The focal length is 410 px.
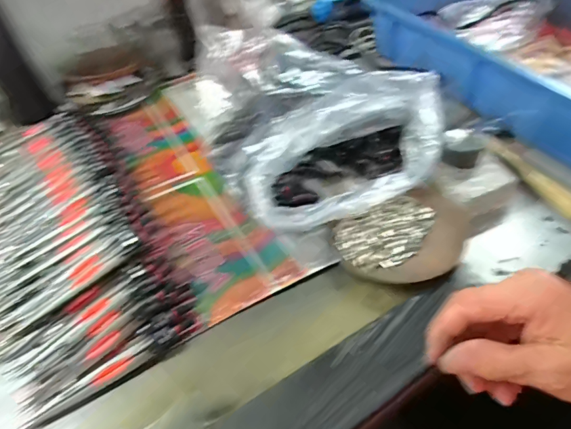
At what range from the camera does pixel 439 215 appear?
14.80 inches

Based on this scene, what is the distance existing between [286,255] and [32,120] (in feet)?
1.440

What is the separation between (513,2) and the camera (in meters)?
0.649

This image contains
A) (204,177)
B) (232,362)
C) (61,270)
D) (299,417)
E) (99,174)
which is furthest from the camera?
(204,177)

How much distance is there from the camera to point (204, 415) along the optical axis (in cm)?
27.8

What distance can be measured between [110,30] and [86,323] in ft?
1.533

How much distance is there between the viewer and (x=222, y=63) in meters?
0.472

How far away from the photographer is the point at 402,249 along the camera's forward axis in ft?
1.144

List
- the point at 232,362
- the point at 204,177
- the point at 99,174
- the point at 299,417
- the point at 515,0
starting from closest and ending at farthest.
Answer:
the point at 299,417
the point at 232,362
the point at 99,174
the point at 204,177
the point at 515,0

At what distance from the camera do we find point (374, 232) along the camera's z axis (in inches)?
14.08

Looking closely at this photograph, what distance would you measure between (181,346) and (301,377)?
0.093 m

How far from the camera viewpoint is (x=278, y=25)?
2.137ft

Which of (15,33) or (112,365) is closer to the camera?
(112,365)

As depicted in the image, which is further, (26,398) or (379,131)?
(379,131)

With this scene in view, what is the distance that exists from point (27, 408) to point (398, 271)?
0.942ft

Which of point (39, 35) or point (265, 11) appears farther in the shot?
point (265, 11)

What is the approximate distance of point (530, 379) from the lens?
0.221 m

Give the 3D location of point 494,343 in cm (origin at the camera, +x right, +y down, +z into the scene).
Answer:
(11.7, 7.3, 23.1)

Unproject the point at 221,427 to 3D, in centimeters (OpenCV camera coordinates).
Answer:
(-4.2, 13.8, 26.7)

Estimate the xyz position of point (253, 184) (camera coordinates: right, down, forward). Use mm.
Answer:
(-28, -27, 360)

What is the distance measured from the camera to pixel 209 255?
373 mm

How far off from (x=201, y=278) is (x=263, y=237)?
6.9 centimetres

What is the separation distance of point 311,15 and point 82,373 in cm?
57.0
